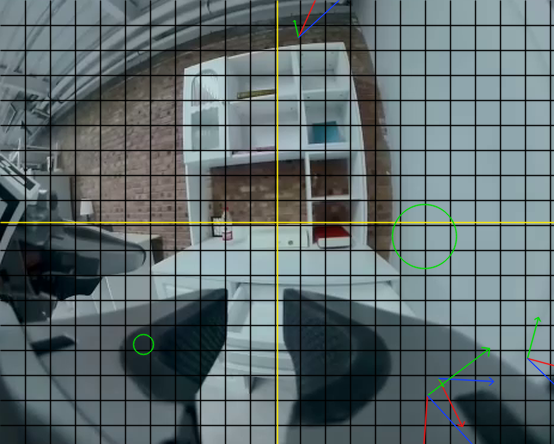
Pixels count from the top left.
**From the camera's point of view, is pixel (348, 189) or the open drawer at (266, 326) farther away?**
pixel (348, 189)

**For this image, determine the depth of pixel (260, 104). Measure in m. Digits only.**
0.934

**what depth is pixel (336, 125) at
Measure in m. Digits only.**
1.045

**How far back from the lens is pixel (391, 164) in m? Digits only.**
1.138

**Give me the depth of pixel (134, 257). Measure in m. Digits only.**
0.157

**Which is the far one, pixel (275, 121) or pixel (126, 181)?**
pixel (126, 181)

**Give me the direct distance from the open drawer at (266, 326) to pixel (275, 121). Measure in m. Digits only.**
1.160

